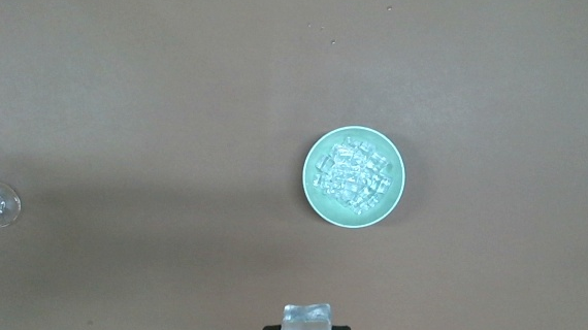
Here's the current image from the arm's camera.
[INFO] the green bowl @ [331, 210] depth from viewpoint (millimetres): 556
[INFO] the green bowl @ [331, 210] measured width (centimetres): 14
